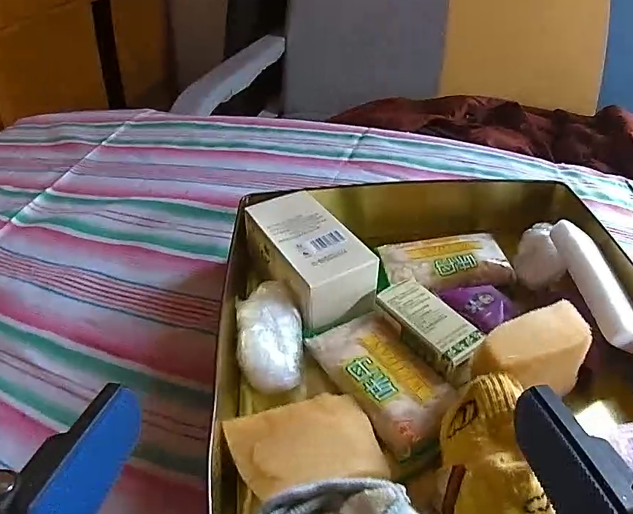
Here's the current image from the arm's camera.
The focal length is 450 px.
[INFO] point [133, 125] z distance from camera: 0.588 m.
[INFO] point [69, 154] distance from lens: 0.532 m.
[INFO] camera depth of point [429, 73]: 0.933 m.
[INFO] point [111, 147] vs point [523, 317] farther: Point [111, 147].
